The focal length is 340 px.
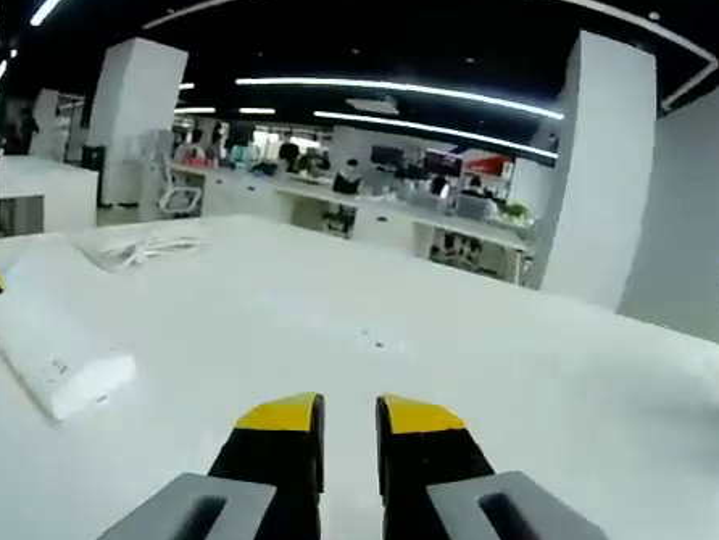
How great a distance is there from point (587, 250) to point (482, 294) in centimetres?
204.6

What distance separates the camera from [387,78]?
13.256 feet

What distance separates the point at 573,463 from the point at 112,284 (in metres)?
0.60

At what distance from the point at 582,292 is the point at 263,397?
8.794 feet

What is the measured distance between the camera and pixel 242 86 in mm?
4622

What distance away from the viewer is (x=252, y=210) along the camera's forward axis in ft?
8.92

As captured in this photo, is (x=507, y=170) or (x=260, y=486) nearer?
(x=260, y=486)

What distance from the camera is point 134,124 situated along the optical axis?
134.78 inches

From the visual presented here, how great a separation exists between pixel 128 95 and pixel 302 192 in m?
2.98

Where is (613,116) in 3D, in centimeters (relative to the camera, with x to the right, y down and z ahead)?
(200.2, -115.4, 192.9)

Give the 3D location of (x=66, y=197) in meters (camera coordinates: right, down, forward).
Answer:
(-1.755, -0.405, 1.464)

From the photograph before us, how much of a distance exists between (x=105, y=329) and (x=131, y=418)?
14.6 centimetres

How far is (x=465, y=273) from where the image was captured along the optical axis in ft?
3.16

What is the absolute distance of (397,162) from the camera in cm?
461.9

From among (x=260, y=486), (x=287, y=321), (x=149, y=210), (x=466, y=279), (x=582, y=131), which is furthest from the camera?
(x=149, y=210)

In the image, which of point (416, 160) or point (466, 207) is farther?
point (416, 160)

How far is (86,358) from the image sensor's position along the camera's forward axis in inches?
9.55

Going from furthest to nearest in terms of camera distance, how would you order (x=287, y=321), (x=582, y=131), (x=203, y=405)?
1. (x=582, y=131)
2. (x=287, y=321)
3. (x=203, y=405)

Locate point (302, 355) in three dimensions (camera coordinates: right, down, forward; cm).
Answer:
(-6.3, 9.5, 36.6)

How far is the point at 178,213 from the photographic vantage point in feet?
9.62

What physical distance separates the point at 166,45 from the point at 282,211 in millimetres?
3307

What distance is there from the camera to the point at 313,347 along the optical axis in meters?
0.39

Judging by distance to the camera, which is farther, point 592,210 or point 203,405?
point 592,210
